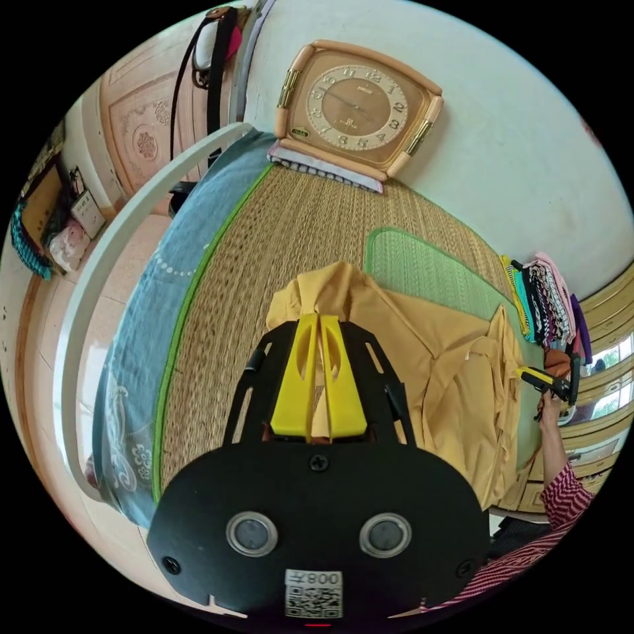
**Question:** checking depth order, the point at (169, 341) or the point at (202, 197) nearer the camera?
**Answer:** point at (169, 341)

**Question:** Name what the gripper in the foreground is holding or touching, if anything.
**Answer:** Mustard-yellow fabric

**Question:** distance the point at (202, 197) and the woven straw mat at (290, 231)
(in millimeters)
**Answer:** 220

**Question:** How far away from the viewer does the point at (186, 301) sit (millimeters)?
**Answer:** 248

**Question:** How far into the scene is the woven straw mat at (290, 231), counting from the camera (millimeters)?
**Answer:** 341

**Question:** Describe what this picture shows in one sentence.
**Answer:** A fisheye view shows a black gripper with yellow jaws over a bed with a woven mat, where a mustard-yellow garment is spread out near a clock and a stack of folded clothes, while a person at the right holds another gripper.

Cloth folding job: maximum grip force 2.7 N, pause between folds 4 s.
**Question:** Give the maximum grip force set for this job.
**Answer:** 2.7 N

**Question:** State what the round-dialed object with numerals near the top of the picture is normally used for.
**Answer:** Telling the time

